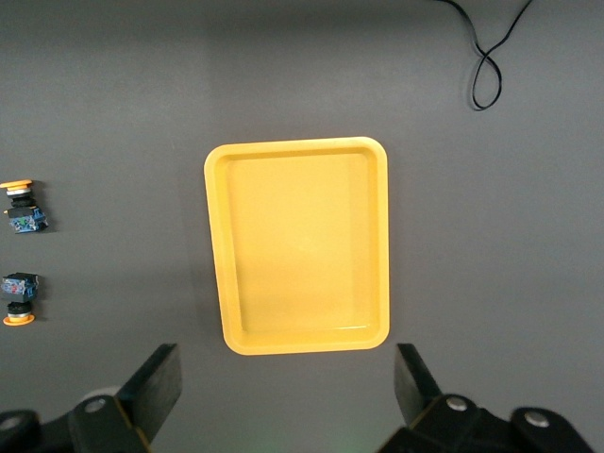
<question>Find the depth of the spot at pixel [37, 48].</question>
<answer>I'd say 0.527 m.</answer>
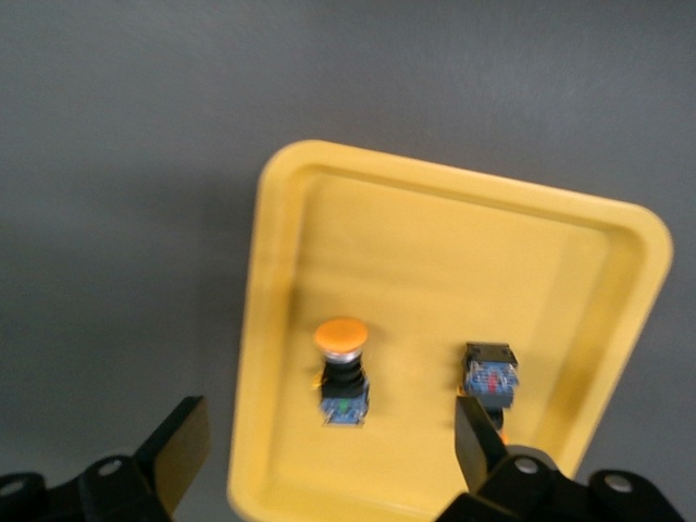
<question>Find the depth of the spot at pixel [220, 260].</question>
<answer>I'd say 0.327 m.</answer>
